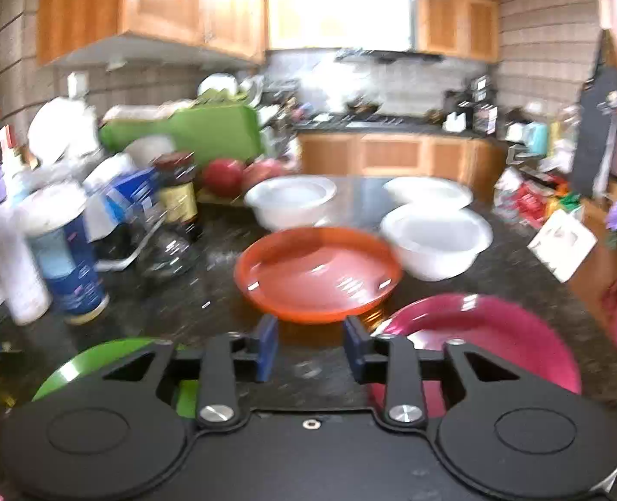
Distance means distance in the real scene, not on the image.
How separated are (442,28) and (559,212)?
2015 millimetres

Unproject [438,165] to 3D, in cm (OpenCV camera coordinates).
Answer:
(114.6, -74.9, 261.3)

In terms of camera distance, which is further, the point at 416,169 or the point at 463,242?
the point at 416,169

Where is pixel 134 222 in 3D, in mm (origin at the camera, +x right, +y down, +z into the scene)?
(-222, -35, 366)

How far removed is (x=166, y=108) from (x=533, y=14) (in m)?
2.835

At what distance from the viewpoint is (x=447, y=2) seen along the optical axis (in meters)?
2.082

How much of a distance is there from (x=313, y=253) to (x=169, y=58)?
1409 millimetres

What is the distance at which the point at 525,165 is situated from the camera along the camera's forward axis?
6.096 ft

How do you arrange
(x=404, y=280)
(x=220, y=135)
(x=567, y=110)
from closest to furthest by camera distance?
(x=404, y=280) → (x=220, y=135) → (x=567, y=110)

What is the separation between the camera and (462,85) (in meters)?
2.727

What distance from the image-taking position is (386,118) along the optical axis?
2776 millimetres

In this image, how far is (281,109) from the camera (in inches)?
103.10

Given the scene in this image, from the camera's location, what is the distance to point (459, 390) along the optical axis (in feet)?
0.209

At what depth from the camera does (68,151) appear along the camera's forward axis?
1.321 ft

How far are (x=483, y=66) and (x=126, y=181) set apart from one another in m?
3.508

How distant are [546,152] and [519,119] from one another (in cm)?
40.6

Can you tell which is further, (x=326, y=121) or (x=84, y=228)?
(x=326, y=121)

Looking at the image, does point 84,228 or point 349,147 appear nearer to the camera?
point 84,228

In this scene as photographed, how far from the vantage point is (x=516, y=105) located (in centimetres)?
218.3

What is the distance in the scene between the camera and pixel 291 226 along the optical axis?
44.8 cm

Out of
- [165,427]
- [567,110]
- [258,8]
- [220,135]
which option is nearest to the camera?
[165,427]

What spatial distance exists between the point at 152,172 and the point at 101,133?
15.47 inches

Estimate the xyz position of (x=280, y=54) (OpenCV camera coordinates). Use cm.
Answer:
(-28.1, -189.7, 269.6)
